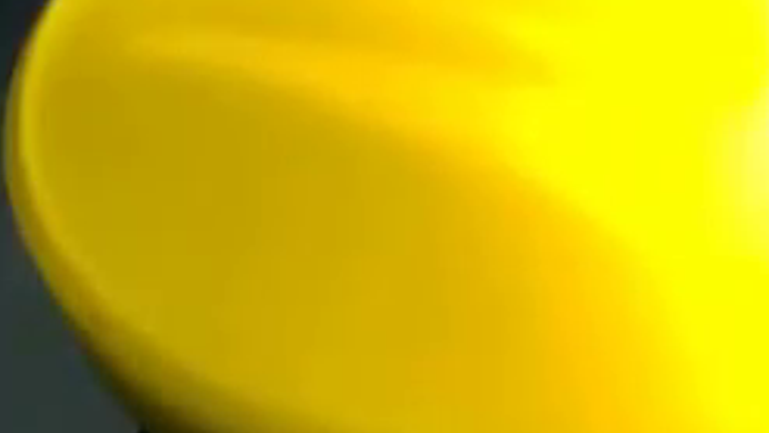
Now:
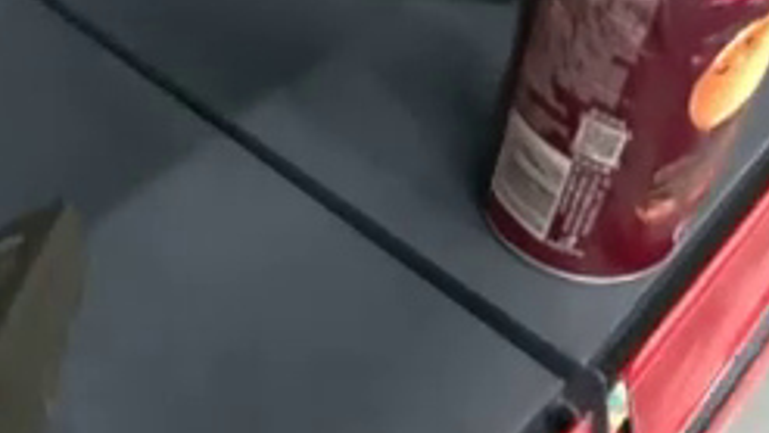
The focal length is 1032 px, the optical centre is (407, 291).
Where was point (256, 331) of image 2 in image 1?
out of view
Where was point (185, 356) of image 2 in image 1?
out of view
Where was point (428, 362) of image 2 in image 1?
out of view
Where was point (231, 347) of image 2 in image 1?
out of view
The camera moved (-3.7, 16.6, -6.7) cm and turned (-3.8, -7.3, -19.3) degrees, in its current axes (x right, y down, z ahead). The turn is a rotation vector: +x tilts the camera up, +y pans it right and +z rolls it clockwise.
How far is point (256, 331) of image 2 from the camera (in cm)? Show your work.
In image 1: out of view, so can't triangulate
Depth ≈ 28.5 cm
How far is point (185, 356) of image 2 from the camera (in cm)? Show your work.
In image 1: out of view, so can't triangulate
Depth ≈ 27.8 cm
